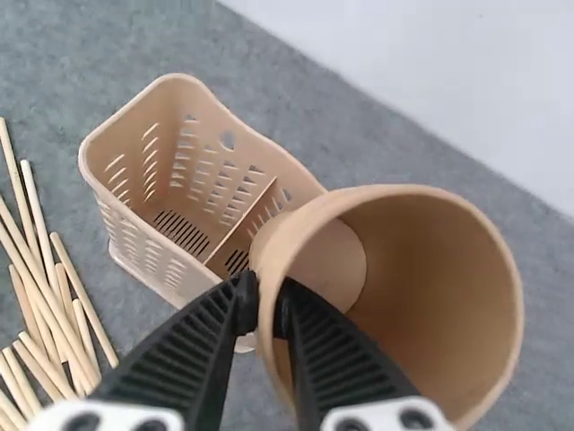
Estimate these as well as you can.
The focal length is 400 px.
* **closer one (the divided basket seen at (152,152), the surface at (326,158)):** the divided basket seen at (152,152)
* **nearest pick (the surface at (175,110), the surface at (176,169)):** the surface at (175,110)
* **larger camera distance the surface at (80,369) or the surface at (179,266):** the surface at (80,369)
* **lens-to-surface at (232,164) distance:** 245mm
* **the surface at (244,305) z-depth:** 114mm
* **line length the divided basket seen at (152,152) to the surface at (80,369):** 161mm
